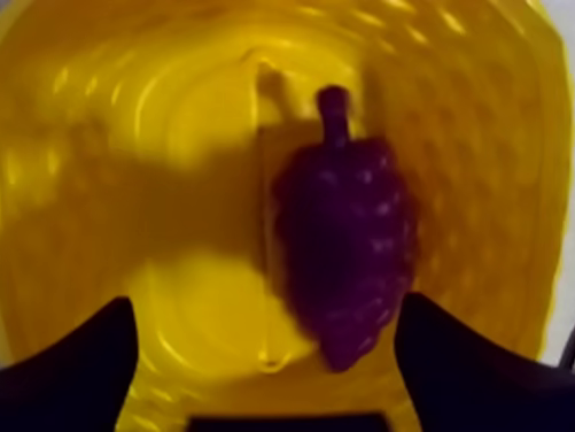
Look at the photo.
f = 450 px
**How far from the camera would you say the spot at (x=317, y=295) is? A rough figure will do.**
21 centimetres

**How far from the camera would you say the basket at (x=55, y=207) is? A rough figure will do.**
16 centimetres

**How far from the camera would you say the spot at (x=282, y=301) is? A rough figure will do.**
24 centimetres

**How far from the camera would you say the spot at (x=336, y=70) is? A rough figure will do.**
22 centimetres

